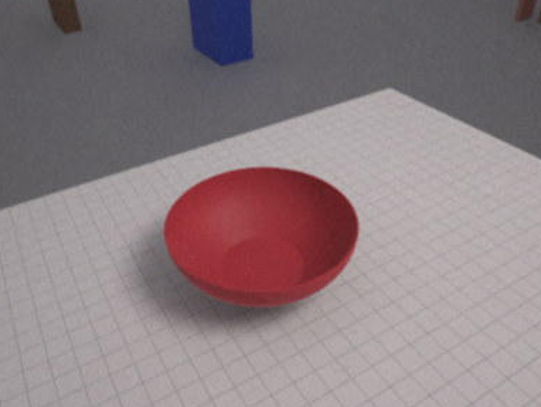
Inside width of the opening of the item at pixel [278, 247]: 119 millimeters
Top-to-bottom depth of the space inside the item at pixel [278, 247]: 39 millimeters
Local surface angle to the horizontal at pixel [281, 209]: 42 degrees
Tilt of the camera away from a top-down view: 53 degrees
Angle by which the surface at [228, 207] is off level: 47 degrees
